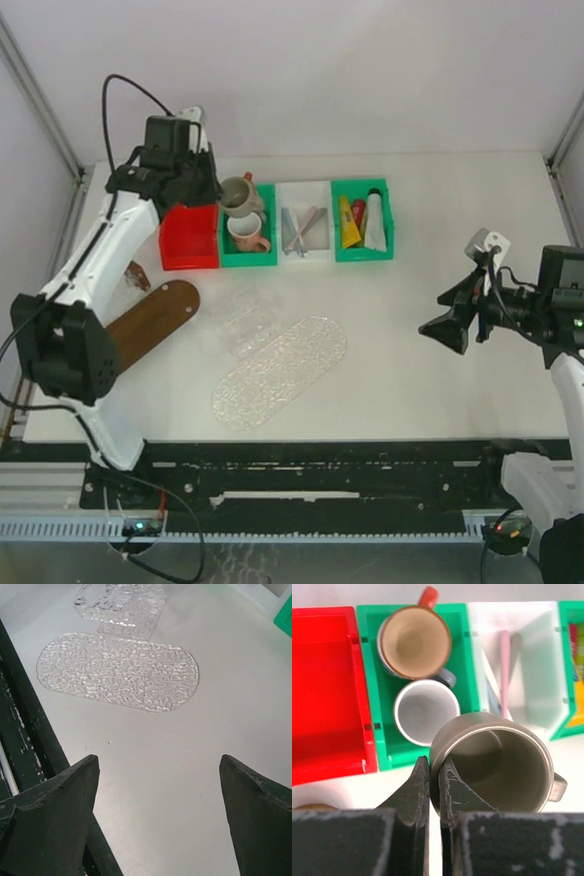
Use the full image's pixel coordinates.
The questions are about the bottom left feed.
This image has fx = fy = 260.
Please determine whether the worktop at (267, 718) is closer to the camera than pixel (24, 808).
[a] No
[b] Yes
[a]
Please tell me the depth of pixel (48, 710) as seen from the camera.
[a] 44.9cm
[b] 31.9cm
[a]
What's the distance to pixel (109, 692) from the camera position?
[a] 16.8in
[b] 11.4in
[a]
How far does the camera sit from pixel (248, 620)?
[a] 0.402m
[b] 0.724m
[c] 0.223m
[a]
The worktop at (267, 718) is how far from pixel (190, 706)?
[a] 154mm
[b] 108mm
[b]
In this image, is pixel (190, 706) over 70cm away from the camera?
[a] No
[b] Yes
[a]
